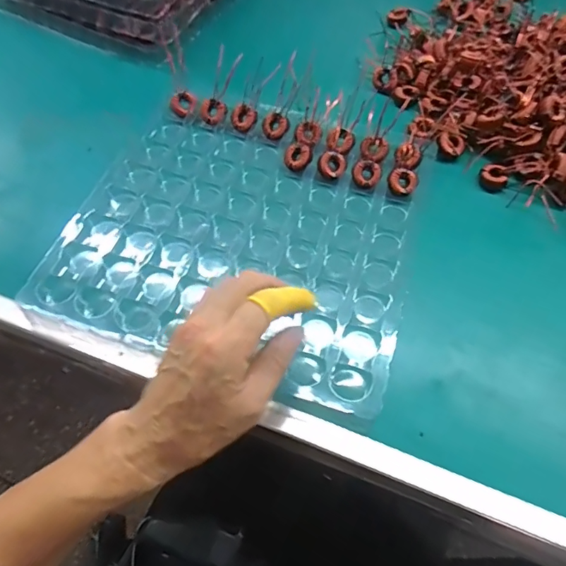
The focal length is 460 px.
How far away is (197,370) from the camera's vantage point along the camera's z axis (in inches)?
9.86

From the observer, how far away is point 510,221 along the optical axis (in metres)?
0.415

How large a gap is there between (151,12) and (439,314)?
0.438 m

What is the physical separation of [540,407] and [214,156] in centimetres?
34.7

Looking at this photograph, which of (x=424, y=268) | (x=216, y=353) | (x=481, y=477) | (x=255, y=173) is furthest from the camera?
(x=255, y=173)

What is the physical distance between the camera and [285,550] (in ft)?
1.391

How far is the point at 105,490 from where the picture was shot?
10.21 inches

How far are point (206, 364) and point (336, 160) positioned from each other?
0.264 metres

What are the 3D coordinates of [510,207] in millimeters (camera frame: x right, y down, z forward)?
(212, -71, 427)

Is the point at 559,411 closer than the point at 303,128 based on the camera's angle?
Yes

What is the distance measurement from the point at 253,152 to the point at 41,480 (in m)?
0.330

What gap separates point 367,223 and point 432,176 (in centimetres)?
9.1

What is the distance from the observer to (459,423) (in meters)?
0.331

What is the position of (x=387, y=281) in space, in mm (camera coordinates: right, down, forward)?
(88, -1, 386)

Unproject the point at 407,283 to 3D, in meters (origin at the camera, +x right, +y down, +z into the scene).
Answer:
(0.106, 0.000, 0.390)

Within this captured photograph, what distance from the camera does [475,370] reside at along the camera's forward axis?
0.351 meters

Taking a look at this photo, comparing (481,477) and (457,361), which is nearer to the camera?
(481,477)

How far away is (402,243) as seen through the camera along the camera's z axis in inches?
15.98

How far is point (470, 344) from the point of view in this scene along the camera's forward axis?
0.363m

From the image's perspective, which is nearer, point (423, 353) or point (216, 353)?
point (216, 353)

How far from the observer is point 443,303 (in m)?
0.382

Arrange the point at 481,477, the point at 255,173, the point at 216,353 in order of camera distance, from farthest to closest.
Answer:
the point at 255,173, the point at 481,477, the point at 216,353

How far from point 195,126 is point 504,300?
33.6 centimetres
